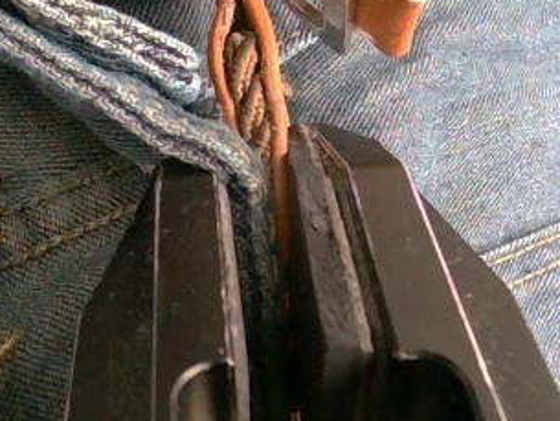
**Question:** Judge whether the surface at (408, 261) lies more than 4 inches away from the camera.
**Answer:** no

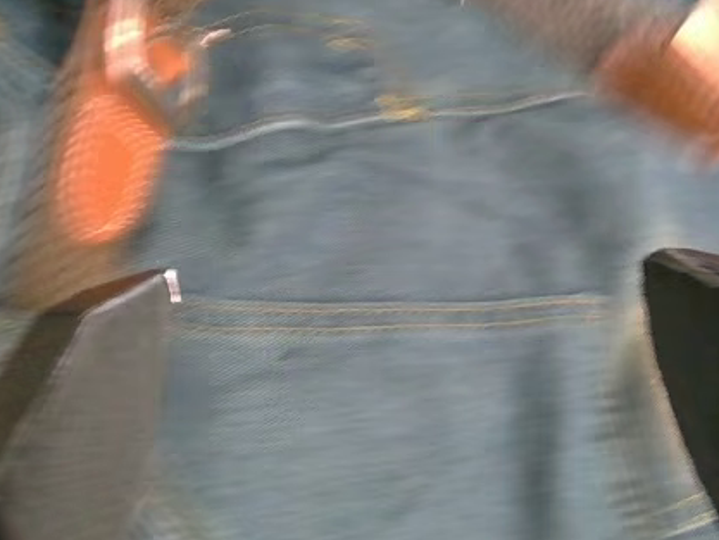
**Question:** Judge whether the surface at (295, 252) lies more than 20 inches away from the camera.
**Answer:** no

